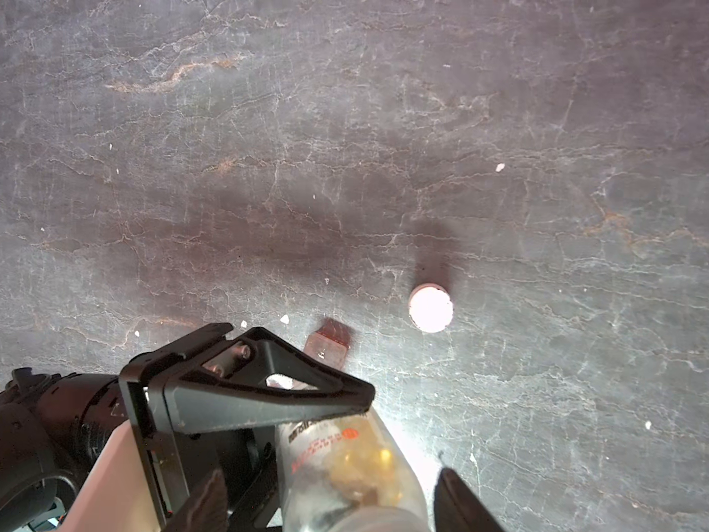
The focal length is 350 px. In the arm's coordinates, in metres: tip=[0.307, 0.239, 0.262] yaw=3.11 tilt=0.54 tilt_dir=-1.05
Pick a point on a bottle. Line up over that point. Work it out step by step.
Bottle: pixel (355, 511)
Where the gripper would land: (339, 459)
Error right in the image ≈ 0.008 m
Error up in the image ≈ -0.008 m
Image right, in the arm's axes = (cos(yaw), sin(yaw)) = (cos(3.11), sin(3.11)) = (-1.000, 0.032)
Image up, in the arm's axes = (-sin(yaw), cos(yaw)) = (-0.032, -1.000)
Move = error right × image right + error up × image up = 0.008 × (-1.000, 0.032) + (-0.008) × (-0.032, -1.000) = (-0.008, 0.008) m
Target = tip + move = (0.307, 0.239) + (-0.008, 0.008) = (0.299, 0.247) m
Distance to move = √((-0.008)² + 0.008²) = 0.011 m
Lined up already (within 0.02 m)? 0.011 < 0.02, so yes
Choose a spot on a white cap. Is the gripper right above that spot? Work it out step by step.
White cap: pixel (430, 303)
Where the gripper would land: (339, 459)
Error right in the image ≈ 0.029 m
Error up in the image ≈ 0.045 m
Image right, in the arm's axes = (cos(yaw), sin(yaw)) = (cos(3.11), sin(3.11)) = (-1.000, 0.032)
Image up, in the arm's axes = (-sin(yaw), cos(yaw)) = (-0.032, -1.000)
Move = error right × image right + error up × image up = 0.029 × (-1.000, 0.032) + 0.045 × (-0.032, -1.000) = (-0.030, -0.044) m
Target = tip + move = (0.307, 0.239) + (-0.030, -0.044) = (0.277, 0.195) m
Distance to move = √((-0.030)² + (-0.044)²) = 0.053 m
Lined up (within 0.02 m)? 0.053 ≥ 0.02, so no
